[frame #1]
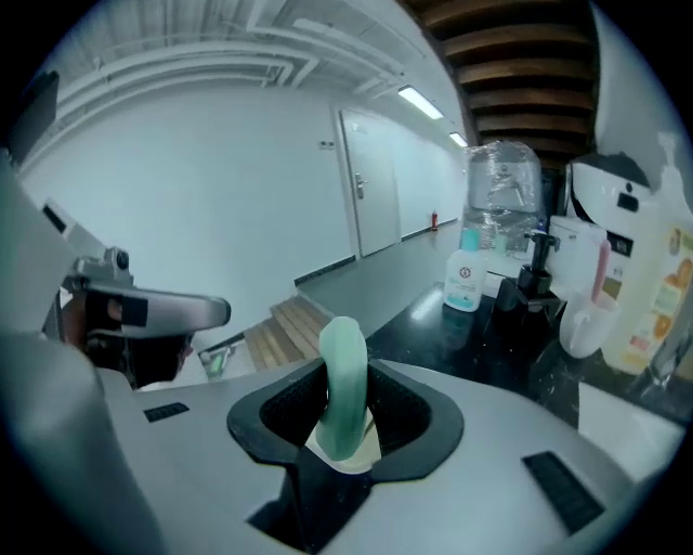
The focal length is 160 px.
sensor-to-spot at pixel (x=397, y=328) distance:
0.22 metres
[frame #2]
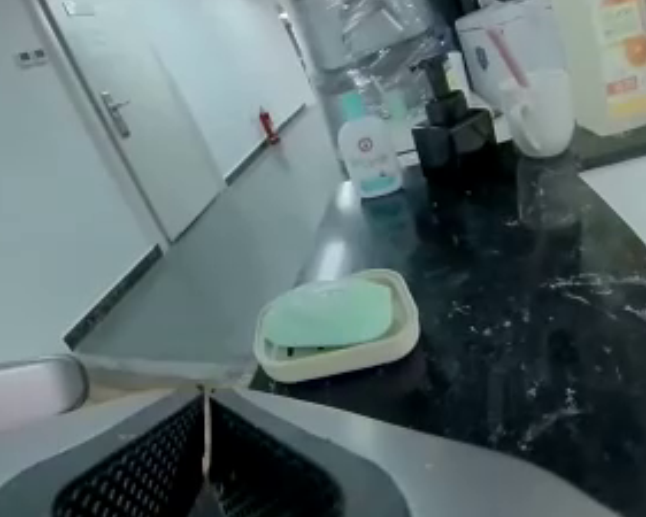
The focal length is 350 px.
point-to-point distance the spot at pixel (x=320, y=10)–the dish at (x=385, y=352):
1.33 metres
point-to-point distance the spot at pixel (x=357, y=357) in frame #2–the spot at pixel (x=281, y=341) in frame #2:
0.05 metres
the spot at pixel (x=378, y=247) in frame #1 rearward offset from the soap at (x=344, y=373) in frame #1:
2.31 metres
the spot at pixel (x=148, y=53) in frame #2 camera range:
2.12 metres
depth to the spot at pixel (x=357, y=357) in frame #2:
0.21 metres
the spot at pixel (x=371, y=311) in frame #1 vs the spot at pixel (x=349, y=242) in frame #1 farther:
the spot at pixel (x=349, y=242) in frame #1
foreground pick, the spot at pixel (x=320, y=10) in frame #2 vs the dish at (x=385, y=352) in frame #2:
the dish at (x=385, y=352) in frame #2
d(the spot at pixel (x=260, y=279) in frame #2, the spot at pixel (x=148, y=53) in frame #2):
2.04 metres
